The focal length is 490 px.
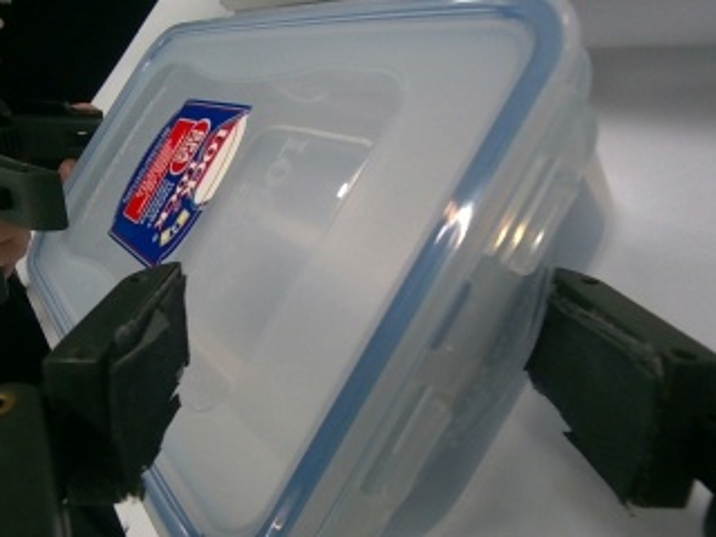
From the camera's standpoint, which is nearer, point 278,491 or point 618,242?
point 278,491

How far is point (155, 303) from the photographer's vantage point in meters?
0.077

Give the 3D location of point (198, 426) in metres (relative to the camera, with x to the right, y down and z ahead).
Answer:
(-0.030, 0.030, 0.090)

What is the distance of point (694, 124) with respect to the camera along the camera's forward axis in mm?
135

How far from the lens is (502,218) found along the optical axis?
0.083m

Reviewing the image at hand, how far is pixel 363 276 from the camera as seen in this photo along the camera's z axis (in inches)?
3.45

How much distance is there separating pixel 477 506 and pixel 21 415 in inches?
4.27

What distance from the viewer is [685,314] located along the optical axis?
0.119 m

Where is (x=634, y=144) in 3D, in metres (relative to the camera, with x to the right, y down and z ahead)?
(0.076, -0.035, 0.142)

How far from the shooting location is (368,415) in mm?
78

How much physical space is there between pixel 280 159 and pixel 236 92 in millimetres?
40

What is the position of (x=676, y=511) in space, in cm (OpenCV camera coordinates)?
(5.6, 4.3, 9.1)

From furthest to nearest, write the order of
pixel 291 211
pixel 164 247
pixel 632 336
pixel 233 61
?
pixel 233 61 → pixel 164 247 → pixel 291 211 → pixel 632 336

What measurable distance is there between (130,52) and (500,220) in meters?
0.512

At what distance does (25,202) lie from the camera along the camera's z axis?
0.541 feet

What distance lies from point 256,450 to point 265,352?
0.018 m

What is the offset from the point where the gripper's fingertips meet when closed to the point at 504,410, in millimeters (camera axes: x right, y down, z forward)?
(40, 31, 20)

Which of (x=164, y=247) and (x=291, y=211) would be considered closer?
(x=291, y=211)

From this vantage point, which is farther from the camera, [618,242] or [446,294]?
[618,242]

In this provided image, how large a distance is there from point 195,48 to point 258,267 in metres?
0.110

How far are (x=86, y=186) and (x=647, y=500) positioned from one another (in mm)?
190

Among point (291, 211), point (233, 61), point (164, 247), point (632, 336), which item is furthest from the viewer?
point (233, 61)

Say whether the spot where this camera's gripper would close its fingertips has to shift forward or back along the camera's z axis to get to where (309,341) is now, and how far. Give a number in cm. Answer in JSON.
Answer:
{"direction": "back", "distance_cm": 2.5}

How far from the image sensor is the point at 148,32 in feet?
1.491

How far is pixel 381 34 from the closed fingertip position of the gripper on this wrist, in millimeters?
61

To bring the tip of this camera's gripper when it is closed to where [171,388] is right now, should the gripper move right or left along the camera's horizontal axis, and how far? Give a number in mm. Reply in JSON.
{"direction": "left", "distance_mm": 30}

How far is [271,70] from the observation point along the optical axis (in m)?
0.133
